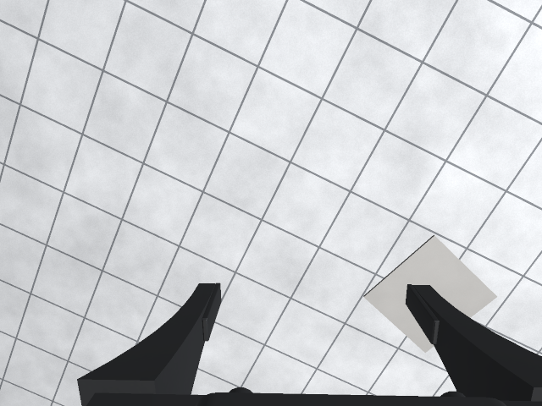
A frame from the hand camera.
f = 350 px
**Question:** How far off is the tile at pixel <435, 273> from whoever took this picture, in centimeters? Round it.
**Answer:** The tile at pixel <435, 273> lies at roughly 31 cm from the camera.

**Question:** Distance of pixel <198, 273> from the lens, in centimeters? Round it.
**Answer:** Looking through the camera, pixel <198, 273> is about 32 cm away.

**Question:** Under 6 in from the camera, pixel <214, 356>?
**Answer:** No.

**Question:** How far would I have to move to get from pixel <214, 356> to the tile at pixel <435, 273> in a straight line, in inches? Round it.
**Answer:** Pixel <214, 356> and the tile at pixel <435, 273> sit about 9 in from each other.

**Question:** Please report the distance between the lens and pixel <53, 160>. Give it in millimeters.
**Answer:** Along the camera's viewing axis, pixel <53, 160> is 306 mm out.

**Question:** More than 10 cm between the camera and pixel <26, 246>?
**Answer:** Yes.

